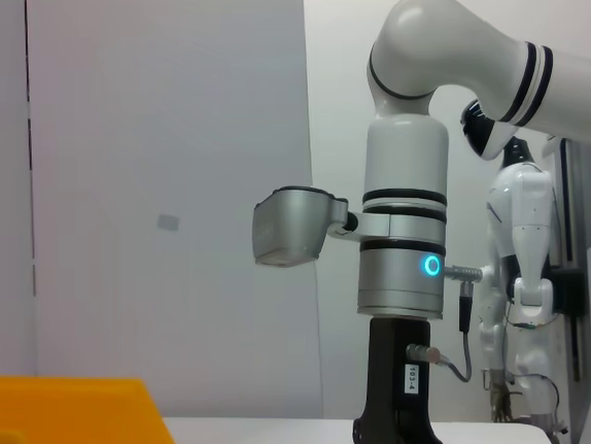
Operator: Okay, how far behind the point at (198, 418) does the point at (438, 378) sit?
Robot: 187.7 centimetres
Operator: Okay, how far behind the white panel at (165, 177) does the point at (563, 342) sit?
Robot: 102.7 centimetres
Operator: Okay, how far behind the point at (280, 178) does the point at (527, 28) sit?
Robot: 170.4 centimetres
Operator: From the camera's point of view, is the point at (238, 143) more than 50 centimetres away?
Robot: yes
Operator: is the point at (231, 195) further away than 60 centimetres from cam
Robot: yes
Operator: What distance separates the white panel at (165, 177) from the point at (238, 143)?
Robot: 11.3 centimetres
